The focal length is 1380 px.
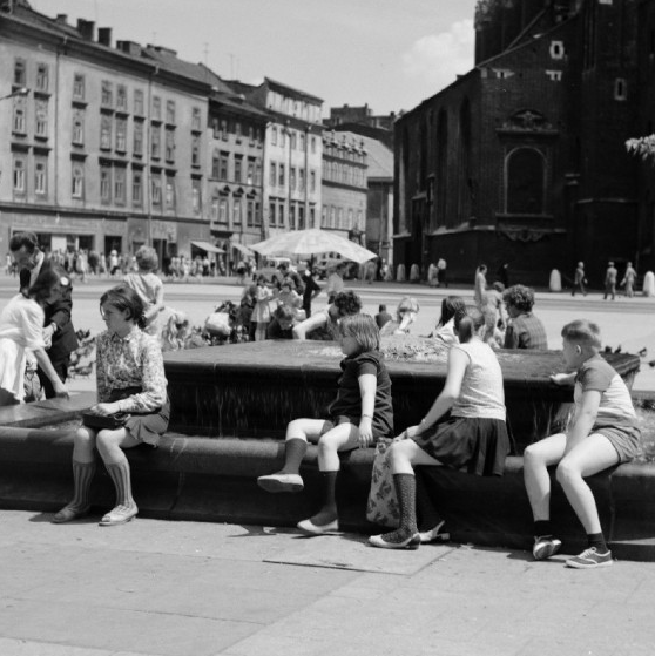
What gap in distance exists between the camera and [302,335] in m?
13.6

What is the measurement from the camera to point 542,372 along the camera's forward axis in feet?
31.8

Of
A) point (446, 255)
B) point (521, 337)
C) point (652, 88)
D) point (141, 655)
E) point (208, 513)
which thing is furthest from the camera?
point (446, 255)

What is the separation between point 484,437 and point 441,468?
1.08ft

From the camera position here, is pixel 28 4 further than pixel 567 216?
Yes

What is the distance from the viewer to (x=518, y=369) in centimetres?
1006

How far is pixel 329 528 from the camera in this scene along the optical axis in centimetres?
830

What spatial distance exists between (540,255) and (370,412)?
55.8 m

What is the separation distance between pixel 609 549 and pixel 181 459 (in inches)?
107

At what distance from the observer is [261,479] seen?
26.9ft

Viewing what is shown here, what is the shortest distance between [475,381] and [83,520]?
8.62 ft

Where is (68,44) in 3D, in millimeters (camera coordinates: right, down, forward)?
(-14200, -15587, 75666)

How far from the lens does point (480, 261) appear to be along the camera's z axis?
212ft

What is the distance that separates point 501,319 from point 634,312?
24344 mm

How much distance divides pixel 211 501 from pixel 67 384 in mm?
8154

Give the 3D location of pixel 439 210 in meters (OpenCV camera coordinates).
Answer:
(6.16, -6.45, 75.51)

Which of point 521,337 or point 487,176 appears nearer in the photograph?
point 521,337

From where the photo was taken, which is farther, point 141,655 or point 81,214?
point 81,214

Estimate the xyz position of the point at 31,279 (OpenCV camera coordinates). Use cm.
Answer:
(-235, -38, 1102)

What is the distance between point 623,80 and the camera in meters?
59.2

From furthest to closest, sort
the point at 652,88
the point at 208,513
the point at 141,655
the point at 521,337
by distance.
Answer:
the point at 652,88
the point at 521,337
the point at 208,513
the point at 141,655

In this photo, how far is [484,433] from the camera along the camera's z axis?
7.93 m

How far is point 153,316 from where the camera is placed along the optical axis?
1135 centimetres
